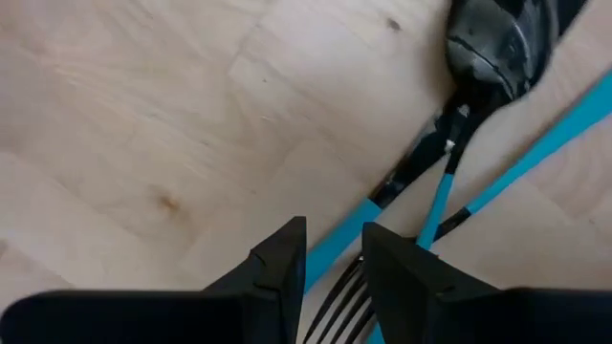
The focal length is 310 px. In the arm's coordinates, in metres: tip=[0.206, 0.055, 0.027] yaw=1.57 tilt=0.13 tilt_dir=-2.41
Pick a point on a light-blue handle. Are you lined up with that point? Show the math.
Light-blue handle: pixel (328, 249)
Spot straight below the gripper: (337, 192)
Offset right in the image ≈ -0.004 m
Offset up in the image ≈ -0.029 m
Image right, in the arm's axes = (cos(yaw), sin(yaw)) = (cos(1.57), sin(1.57)) = (0.001, 1.000)
Image up, in the arm's axes = (-sin(yaw), cos(yaw)) = (-1.000, 0.001)
Move = offset right × image right + offset up × image up = -0.004 × (0.001, 1.000) + (-0.029) × (-1.000, 0.001) = (0.029, -0.004) m
Goal = tip + move = (0.206, 0.055) + (0.029, -0.004) = (0.235, 0.051) m
Length of the move = √(0.029² + (-0.004)²) = 0.029 m
Lined up (within 0.02 m)? 0.029 ≥ 0.02, so no
